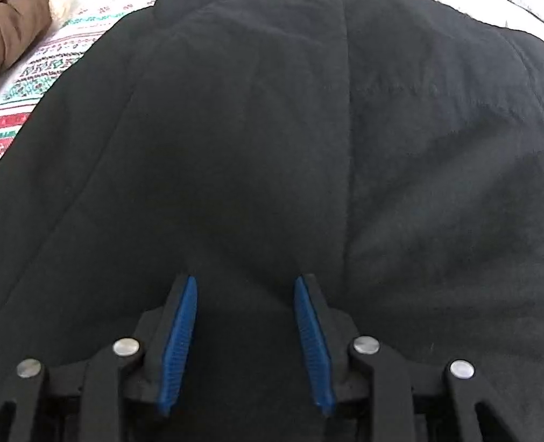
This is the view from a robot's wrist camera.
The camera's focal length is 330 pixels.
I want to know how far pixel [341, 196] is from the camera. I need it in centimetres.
About 13.7 centimetres
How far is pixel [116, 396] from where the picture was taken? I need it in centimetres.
About 5.8 centimetres
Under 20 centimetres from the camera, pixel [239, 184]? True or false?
True
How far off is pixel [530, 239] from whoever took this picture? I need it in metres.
About 0.122 metres
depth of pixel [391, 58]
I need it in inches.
About 6.8 inches
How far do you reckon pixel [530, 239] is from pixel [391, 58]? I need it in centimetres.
About 13.0 centimetres
